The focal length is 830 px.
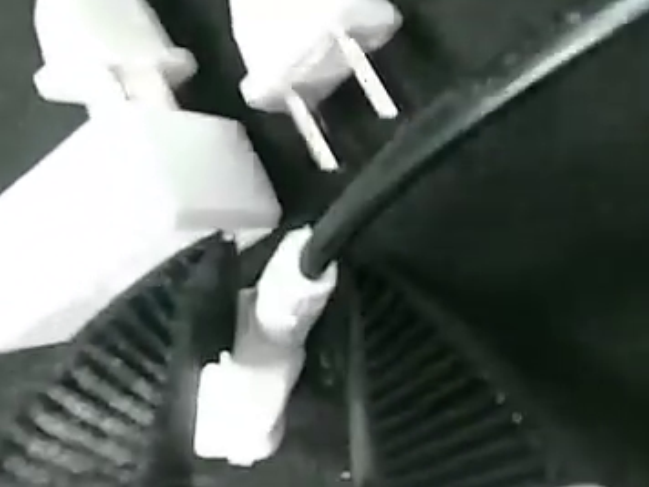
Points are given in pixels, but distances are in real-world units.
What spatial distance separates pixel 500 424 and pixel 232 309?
4.4 cm

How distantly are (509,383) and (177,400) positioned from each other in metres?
0.039

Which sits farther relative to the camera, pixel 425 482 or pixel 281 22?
pixel 281 22

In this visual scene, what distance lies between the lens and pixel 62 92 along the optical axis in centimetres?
12.5

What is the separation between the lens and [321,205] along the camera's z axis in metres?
0.129

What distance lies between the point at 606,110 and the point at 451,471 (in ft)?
0.166

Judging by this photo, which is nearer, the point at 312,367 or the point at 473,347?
the point at 473,347

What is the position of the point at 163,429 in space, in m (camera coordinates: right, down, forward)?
(-0.018, 0.020, 0.094)

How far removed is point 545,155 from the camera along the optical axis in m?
0.112

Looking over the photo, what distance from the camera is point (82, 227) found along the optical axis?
11.9cm

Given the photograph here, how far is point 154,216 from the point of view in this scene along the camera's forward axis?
113mm

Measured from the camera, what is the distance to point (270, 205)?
0.126 meters

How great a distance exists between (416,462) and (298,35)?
58 millimetres

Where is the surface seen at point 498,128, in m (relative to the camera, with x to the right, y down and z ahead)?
(0.024, -0.016, 0.114)

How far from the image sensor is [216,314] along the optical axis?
115 mm

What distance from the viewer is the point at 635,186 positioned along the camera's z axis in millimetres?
107

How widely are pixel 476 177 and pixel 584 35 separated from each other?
4.0cm

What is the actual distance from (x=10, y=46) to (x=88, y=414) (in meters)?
0.091

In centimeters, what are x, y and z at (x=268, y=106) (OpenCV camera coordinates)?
(-0.8, -2.0, 12.1)

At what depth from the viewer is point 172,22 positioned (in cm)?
13.9
